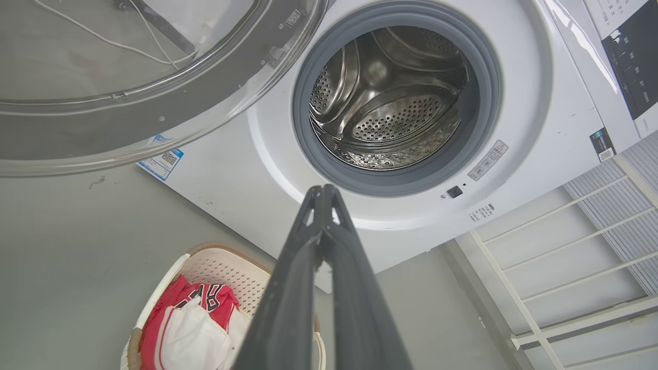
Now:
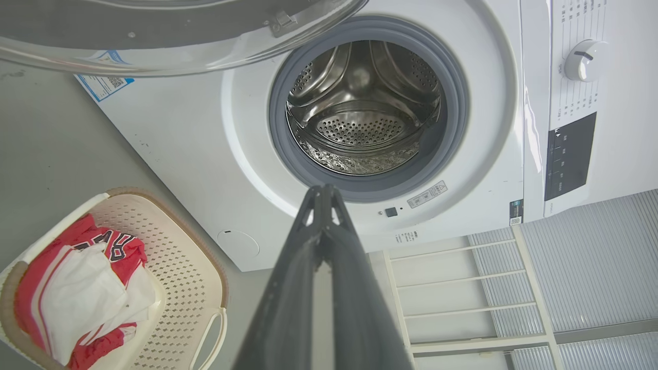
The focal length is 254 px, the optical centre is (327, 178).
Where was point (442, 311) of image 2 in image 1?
[566, 283]
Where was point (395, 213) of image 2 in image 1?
[459, 191]
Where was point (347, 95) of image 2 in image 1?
[371, 93]
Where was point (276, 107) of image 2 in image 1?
[302, 130]
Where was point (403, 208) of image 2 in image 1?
[467, 184]
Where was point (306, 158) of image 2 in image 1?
[349, 167]
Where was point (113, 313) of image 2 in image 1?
[222, 357]
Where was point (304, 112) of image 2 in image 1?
[337, 125]
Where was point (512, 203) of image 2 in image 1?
[593, 136]
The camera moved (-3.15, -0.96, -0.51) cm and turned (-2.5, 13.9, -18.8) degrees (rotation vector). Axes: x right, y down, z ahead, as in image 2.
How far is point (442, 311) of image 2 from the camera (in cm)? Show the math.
In image 1: (566, 283)
Lens distortion: too large to triangulate
Depth by eye ≈ 173.9 cm
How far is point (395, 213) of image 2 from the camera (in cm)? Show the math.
In image 1: (459, 191)
Lens distortion: small
Corrected for the turn = (459, 191) rotated by (2.5, -13.9, 18.8) degrees = (381, 208)
Disparity in x = 381 − 395 = -14 px
Pixels from centre = 381 − 327 = 54 px
Depth = (focal length × move right − pixels from centre × move ahead) ÷ disparity = (254 × (-3.15) − 54 × (-0.51)) ÷ (-14) = (-800.1 − (-27.54)) ÷ (-14) = -772.56 ÷ (-14) = 55.2 cm
